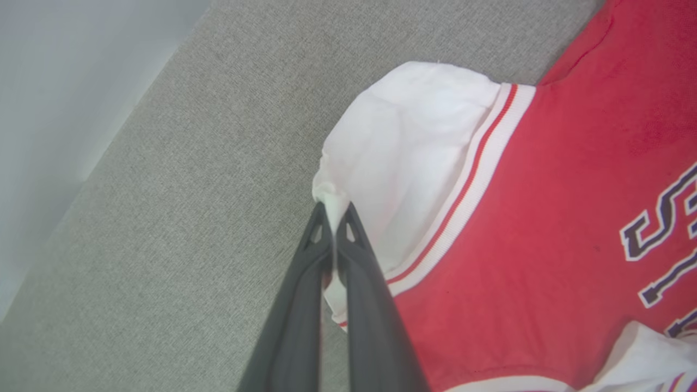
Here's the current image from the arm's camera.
| the point at (105, 209) distance to camera | 17.9 cm. |
| straight-line distance the point at (105, 209) to the point at (175, 195) | 5.9 cm. |
| the point at (215, 73) depth | 17.1 cm. |
| camera-to-point at (533, 316) distance | 15.3 cm. |
| estimated 3D distance, the point at (130, 324) to the point at (644, 131) | 34.2 cm. |
| the point at (175, 195) distance from lens | 17.1 cm. |
| the point at (644, 131) depth estimate | 14.3 cm. |
